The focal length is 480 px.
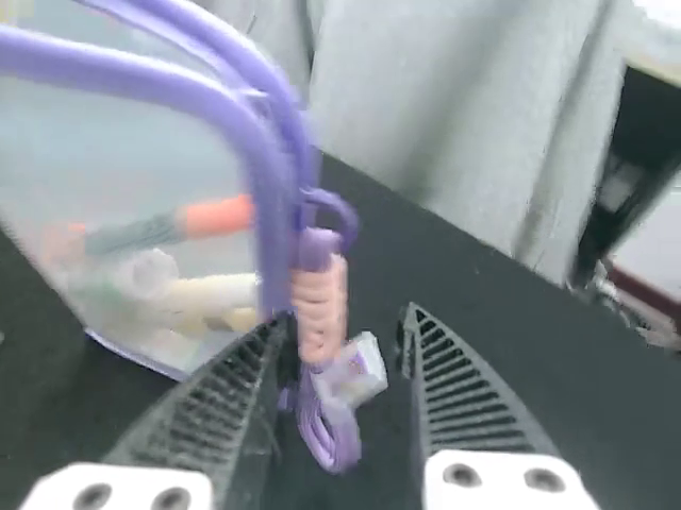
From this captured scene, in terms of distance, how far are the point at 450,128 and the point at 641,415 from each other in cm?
35.1

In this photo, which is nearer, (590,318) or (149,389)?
(149,389)

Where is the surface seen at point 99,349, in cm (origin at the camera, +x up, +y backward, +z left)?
(-5.7, -27.2, 13.2)

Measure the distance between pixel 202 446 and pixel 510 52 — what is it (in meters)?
0.51

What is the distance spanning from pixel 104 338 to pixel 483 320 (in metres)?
0.25

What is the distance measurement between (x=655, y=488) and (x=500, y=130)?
1.222 feet

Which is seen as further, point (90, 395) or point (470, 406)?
point (90, 395)

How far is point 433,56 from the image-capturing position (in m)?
0.52

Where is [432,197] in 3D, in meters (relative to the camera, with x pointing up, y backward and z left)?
(0.064, -0.603, -0.122)

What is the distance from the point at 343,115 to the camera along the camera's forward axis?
575 millimetres

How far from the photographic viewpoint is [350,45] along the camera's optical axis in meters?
0.54

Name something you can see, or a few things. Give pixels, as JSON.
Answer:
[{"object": "pouch", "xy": [117, 223]}, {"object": "orange pen", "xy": [209, 221]}]

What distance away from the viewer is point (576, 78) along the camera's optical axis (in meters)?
0.51

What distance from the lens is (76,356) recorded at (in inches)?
10.51

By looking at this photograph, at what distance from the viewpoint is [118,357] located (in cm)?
27.1

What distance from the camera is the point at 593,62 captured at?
19.67 inches

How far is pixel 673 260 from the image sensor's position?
132.7cm

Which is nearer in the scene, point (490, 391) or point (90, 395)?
point (490, 391)
